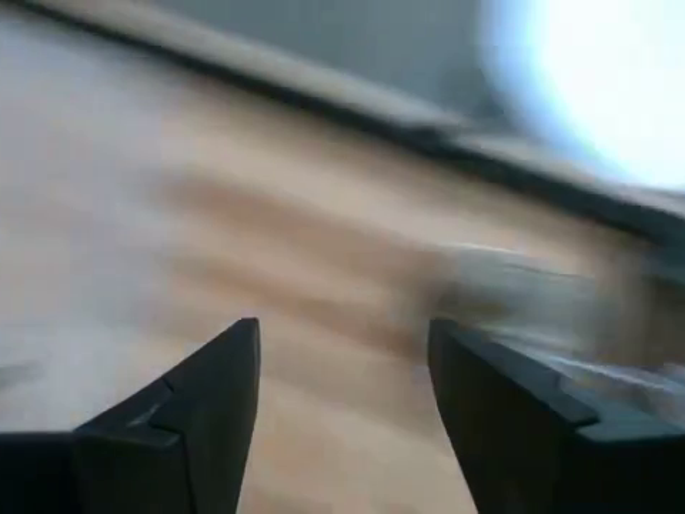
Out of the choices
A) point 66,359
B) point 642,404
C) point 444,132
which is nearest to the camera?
point 66,359

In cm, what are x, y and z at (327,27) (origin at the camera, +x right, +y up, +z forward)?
(-1.3, 19.0, 38.4)

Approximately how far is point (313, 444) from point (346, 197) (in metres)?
0.17

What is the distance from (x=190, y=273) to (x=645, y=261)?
342 millimetres

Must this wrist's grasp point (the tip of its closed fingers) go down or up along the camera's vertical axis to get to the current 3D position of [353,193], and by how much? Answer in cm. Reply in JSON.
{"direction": "up", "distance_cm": 6.5}

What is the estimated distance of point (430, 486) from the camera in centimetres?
30.2

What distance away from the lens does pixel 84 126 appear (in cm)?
32.0

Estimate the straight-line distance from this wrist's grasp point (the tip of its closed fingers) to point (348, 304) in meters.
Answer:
0.21

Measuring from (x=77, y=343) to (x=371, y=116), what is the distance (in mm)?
265

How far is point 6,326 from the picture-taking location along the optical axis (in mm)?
278

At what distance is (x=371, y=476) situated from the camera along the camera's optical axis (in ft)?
0.97

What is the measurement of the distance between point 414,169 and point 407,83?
0.256 ft

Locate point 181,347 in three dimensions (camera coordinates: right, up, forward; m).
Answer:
(-0.105, -0.059, 0.295)

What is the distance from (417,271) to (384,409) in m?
0.10

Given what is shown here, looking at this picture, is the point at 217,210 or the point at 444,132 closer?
the point at 217,210

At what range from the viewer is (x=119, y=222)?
30.8 centimetres

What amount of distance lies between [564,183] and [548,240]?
1.82 inches

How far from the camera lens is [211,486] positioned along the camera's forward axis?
0.07m

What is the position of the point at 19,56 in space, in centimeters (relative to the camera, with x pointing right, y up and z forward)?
(-24.0, 14.9, 32.4)

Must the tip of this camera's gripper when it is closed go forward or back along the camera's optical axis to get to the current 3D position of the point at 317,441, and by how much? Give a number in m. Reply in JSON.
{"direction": "forward", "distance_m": 0.187}

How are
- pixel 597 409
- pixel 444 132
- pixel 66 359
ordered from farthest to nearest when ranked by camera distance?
pixel 444 132 → pixel 66 359 → pixel 597 409

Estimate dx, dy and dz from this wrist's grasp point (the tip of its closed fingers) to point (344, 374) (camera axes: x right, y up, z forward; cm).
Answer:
(-0.1, -5.9, 20.1)

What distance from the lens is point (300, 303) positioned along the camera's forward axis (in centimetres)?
31.7

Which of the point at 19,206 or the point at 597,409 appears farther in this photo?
the point at 19,206

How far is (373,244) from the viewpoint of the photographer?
33.7cm

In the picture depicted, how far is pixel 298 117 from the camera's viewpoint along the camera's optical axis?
351 mm
